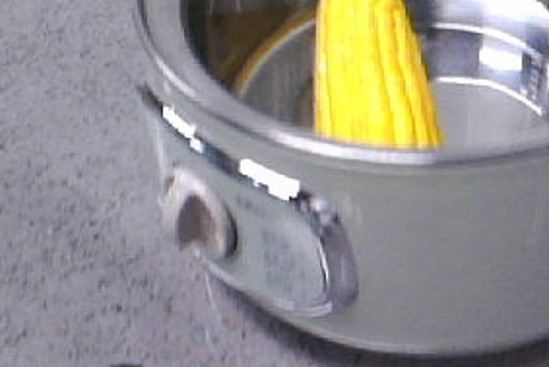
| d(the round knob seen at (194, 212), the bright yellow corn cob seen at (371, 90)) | 8.9 cm |
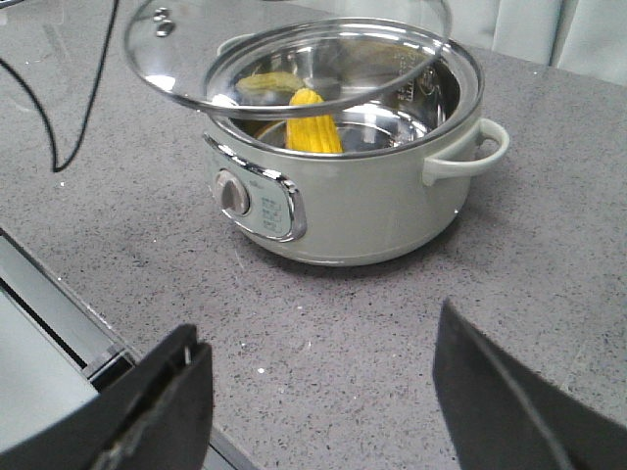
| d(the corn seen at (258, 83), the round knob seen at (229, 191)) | 14.6 cm |
